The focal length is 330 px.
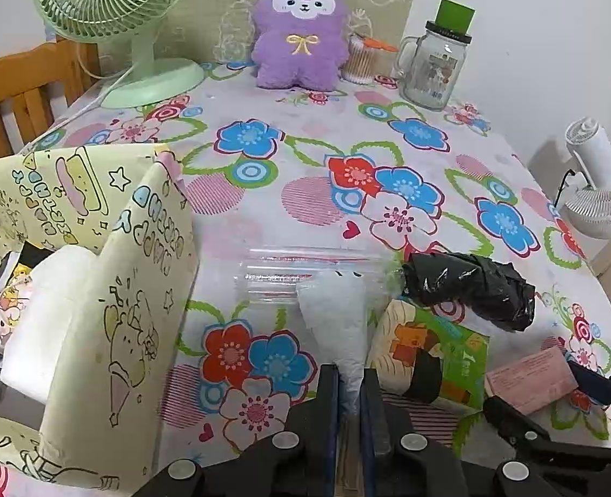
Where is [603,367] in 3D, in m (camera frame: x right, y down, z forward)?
(0.269, 0.100, 0.197)

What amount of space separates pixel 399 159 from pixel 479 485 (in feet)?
1.116

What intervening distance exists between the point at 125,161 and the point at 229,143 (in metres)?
0.191

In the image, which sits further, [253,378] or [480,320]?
[480,320]

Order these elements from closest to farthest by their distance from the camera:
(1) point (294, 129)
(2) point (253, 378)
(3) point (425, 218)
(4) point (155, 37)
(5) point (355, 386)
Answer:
(5) point (355, 386) → (2) point (253, 378) → (3) point (425, 218) → (1) point (294, 129) → (4) point (155, 37)

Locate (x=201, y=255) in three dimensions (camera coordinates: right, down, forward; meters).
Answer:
(-0.076, 0.004, 0.234)

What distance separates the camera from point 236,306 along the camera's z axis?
210 mm

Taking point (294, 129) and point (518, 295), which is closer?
point (518, 295)

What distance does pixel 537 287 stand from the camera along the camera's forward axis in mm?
249

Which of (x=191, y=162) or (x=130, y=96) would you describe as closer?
(x=191, y=162)

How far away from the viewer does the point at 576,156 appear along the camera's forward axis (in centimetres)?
52.8

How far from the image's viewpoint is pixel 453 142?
41.0cm

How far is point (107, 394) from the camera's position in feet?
0.314

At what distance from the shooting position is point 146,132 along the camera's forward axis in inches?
13.61

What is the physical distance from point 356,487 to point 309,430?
0.126 feet

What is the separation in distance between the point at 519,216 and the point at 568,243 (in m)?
0.076

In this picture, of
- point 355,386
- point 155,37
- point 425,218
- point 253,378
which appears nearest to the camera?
point 355,386

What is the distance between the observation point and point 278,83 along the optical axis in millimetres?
437

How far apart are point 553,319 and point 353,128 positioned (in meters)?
0.305

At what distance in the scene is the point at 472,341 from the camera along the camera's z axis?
0.591 feet

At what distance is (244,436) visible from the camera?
155 millimetres

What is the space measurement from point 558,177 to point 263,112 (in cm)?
83.2

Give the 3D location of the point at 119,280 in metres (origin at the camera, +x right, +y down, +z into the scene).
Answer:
(-0.069, 0.010, 0.110)
